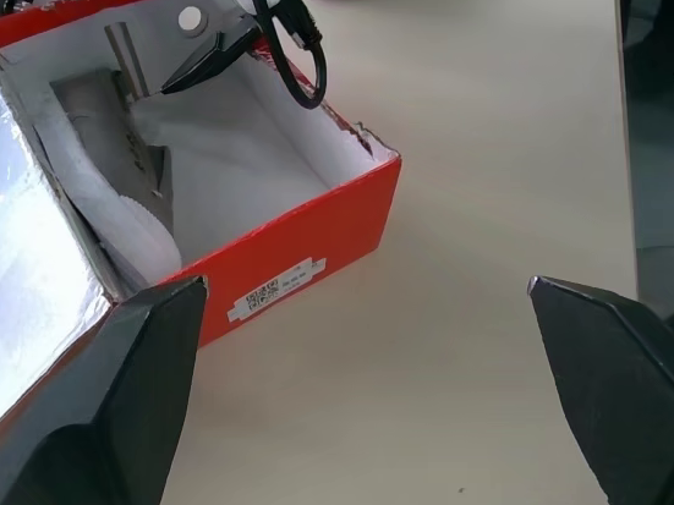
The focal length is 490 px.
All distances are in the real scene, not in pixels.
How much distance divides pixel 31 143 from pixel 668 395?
10.14 inches

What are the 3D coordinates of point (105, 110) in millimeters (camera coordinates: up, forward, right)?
(83, 279, -135)

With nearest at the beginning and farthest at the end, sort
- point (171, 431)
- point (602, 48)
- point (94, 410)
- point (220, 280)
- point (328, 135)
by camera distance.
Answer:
point (94, 410) → point (171, 431) → point (220, 280) → point (328, 135) → point (602, 48)

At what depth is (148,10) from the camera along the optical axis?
303 millimetres

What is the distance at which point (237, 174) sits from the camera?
315 mm

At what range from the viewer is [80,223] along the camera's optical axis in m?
0.211

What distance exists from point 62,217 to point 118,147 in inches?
2.89

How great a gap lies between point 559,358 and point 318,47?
0.215m

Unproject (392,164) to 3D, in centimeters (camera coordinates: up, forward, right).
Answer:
(4.0, 22.1, 2.5)

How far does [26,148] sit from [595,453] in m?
0.250

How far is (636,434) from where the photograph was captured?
2.74 inches

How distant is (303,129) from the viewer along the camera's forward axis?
29.4cm

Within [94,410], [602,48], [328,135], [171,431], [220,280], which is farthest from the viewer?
[602,48]

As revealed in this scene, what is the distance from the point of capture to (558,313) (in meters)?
0.094

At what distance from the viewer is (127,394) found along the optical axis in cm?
6.5

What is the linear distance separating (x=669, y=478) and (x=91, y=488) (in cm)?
7.9

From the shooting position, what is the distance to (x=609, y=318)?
0.253 feet

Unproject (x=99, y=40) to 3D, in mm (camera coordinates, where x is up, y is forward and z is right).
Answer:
(132, 300, -148)

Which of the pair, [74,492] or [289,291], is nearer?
[74,492]

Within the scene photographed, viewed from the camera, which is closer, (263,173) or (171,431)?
(171,431)

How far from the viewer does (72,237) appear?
199 millimetres

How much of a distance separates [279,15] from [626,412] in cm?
22.8
